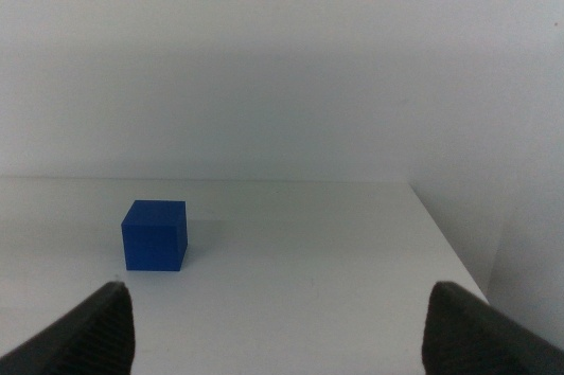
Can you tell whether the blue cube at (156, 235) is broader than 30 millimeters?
yes
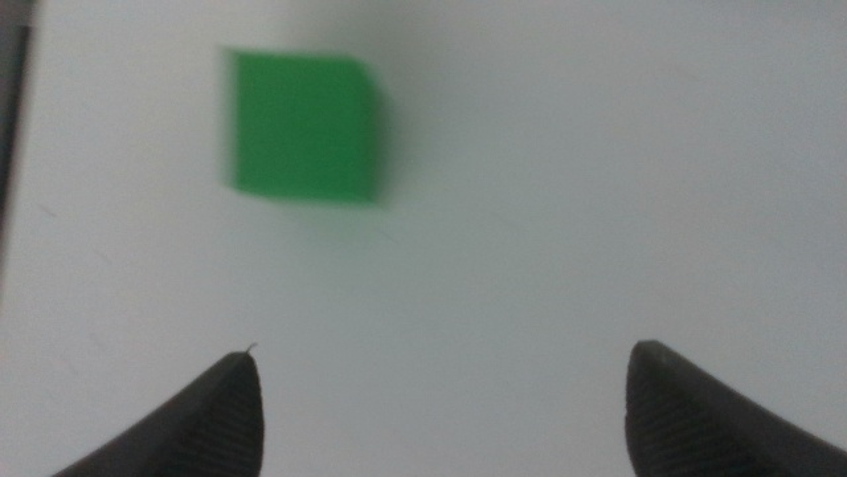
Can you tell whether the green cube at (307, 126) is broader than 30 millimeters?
yes
